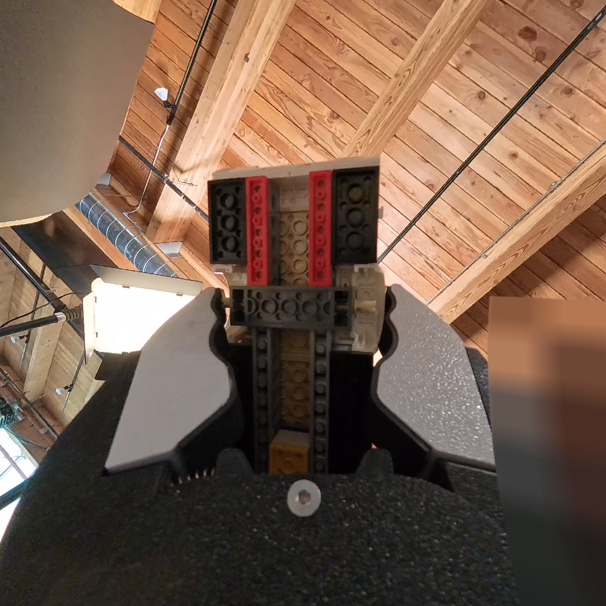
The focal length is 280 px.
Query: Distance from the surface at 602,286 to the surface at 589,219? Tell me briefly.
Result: It comes to 1.5 feet.
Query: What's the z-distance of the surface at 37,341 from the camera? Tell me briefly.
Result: 14.7 feet or so.
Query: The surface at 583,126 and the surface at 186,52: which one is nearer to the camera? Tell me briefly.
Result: The closer one is the surface at 583,126.
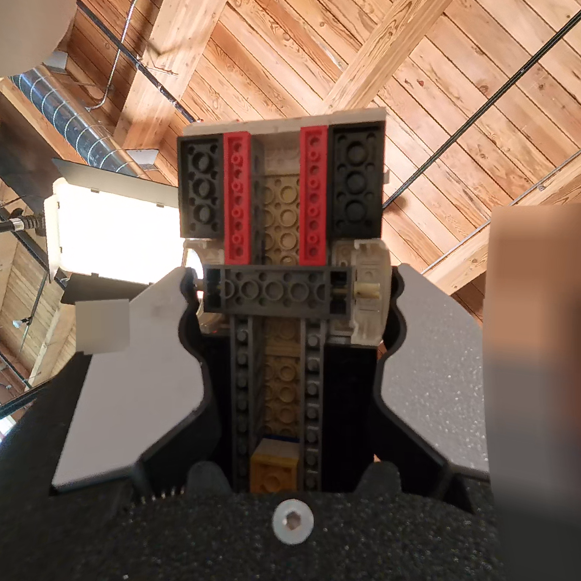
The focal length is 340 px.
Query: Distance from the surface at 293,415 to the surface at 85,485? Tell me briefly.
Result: It comes to 0.2 feet.
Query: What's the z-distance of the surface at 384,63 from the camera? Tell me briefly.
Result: 6.2 feet or so.
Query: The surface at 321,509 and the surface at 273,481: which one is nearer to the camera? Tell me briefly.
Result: The closer one is the surface at 321,509.
